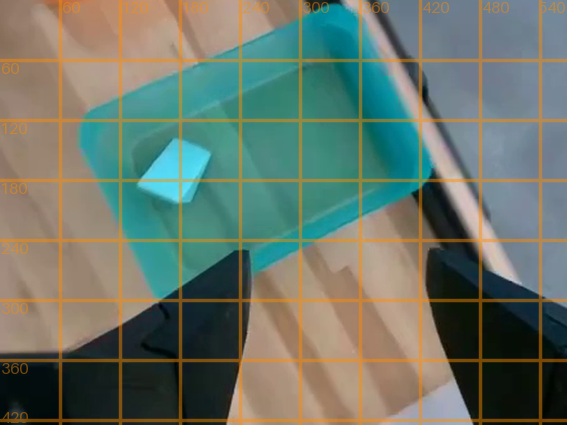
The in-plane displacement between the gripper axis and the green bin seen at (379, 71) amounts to 0.04 metres to the right and 0.04 metres up.
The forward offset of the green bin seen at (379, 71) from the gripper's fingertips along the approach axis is 0.18 metres.
